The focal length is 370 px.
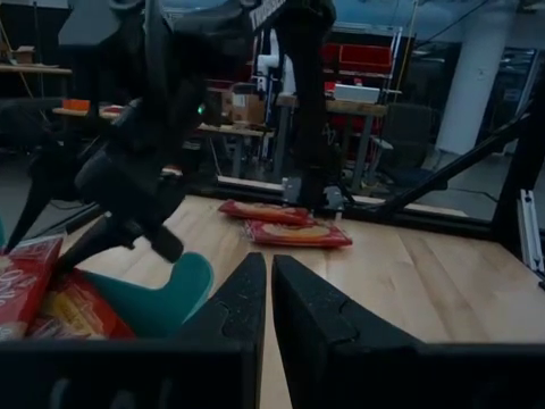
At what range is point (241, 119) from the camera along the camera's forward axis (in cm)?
297.2

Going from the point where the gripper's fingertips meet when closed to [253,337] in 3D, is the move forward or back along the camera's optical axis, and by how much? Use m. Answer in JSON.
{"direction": "back", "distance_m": 0.050}

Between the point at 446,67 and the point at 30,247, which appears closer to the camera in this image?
the point at 30,247

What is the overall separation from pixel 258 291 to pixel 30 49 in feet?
14.152

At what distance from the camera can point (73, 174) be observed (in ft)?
0.905

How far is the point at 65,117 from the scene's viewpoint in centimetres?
282.0

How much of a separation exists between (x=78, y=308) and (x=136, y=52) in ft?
0.652

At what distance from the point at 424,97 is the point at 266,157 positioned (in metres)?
2.506

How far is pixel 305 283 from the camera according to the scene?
3.26 inches

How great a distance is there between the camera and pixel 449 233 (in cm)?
76.3

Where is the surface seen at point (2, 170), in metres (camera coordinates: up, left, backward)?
(0.313, 2.508, -3.184)

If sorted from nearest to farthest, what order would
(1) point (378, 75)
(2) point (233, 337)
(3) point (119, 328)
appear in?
(2) point (233, 337), (3) point (119, 328), (1) point (378, 75)

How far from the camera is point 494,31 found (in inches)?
177.26

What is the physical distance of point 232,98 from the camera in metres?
2.964

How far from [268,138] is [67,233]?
2.456 metres

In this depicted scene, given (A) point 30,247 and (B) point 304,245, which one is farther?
(B) point 304,245

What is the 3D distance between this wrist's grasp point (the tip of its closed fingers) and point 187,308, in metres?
0.214

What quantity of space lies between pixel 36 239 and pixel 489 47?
17.600ft

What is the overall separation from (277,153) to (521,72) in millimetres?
3556

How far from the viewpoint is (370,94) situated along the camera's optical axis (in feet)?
8.733

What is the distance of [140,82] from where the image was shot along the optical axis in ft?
0.866

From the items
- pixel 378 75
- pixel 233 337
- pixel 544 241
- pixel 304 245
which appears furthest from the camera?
pixel 378 75

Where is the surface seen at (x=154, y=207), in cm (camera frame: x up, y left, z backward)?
(-0.2, 8.7, -26.4)

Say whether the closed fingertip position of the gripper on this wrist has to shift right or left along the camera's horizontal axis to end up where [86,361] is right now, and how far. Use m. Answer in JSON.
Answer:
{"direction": "left", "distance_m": 0.017}

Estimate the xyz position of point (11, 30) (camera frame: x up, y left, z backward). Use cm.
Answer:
(176.4, 262.9, -346.5)

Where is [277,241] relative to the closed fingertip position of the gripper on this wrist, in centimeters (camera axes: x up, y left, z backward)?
(-3.8, -0.7, -47.3)
